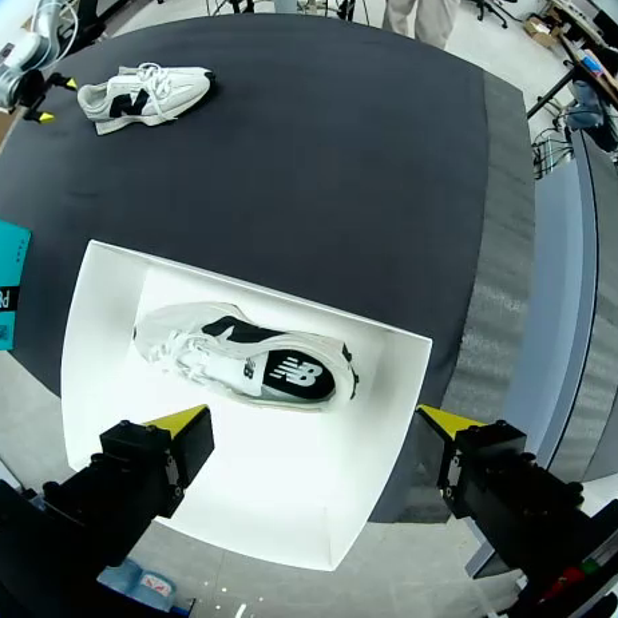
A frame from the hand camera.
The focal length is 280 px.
Viewing this photo on a small screen that starts at the top and scrolls down, which of the shoe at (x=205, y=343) or the white shoebox comes into view first?

The shoe.

Would the shoe sit on the left once the photo is rotated through 180 degrees?

No.

If the photo were rotated 360 degrees, which side would the shoe end up on, left or right?

Left.

